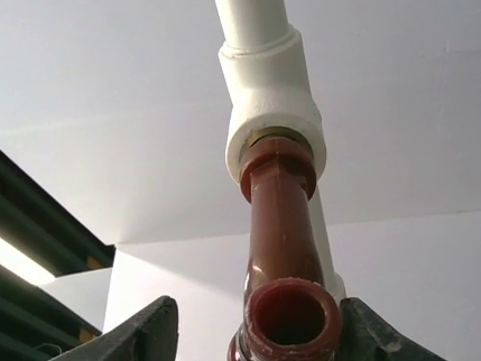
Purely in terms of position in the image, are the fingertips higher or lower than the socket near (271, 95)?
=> lower
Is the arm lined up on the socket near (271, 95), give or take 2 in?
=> yes
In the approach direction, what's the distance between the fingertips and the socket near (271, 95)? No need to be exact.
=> 3 in
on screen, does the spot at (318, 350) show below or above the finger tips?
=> below
